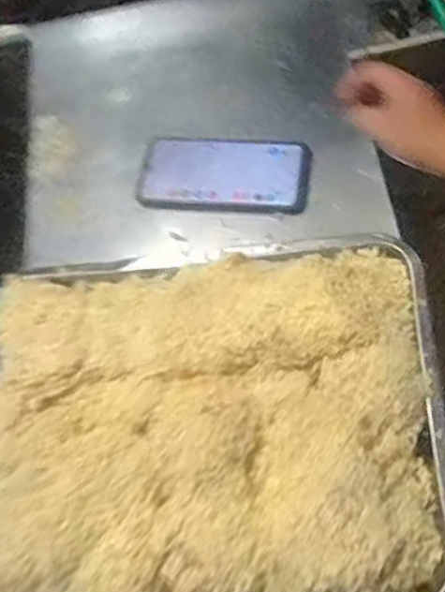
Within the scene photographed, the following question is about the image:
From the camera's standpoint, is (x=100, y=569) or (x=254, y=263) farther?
(x=254, y=263)

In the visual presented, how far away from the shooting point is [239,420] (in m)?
0.524

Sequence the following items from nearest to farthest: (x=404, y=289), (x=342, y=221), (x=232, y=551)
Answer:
(x=232, y=551) → (x=404, y=289) → (x=342, y=221)

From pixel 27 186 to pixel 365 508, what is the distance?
0.470m

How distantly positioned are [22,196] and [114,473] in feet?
1.130

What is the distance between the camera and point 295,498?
0.506 metres

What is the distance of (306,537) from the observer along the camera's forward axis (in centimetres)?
49.6

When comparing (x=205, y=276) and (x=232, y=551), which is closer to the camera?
(x=232, y=551)

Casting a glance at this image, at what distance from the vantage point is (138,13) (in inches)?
31.28

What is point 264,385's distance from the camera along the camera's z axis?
53.7 centimetres

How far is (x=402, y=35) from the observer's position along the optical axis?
93.2 centimetres

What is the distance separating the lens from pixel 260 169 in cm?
67.9

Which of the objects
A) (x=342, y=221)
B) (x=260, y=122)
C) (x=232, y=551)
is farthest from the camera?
(x=260, y=122)

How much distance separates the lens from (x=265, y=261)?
58.7 centimetres

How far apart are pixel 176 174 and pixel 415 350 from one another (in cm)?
30.1

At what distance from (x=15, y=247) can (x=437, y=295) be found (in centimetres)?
90.3

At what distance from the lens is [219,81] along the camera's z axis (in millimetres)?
737

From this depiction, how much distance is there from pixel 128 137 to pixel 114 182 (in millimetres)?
56

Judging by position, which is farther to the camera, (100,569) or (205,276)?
(205,276)

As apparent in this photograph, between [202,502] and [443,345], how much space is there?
3.102 feet

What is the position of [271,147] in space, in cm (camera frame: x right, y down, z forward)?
(4.9, -15.3, 68.5)

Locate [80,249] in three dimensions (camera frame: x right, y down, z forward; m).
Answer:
(-0.138, -0.050, 0.707)

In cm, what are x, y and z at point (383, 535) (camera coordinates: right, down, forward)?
(11.3, 16.1, 49.7)
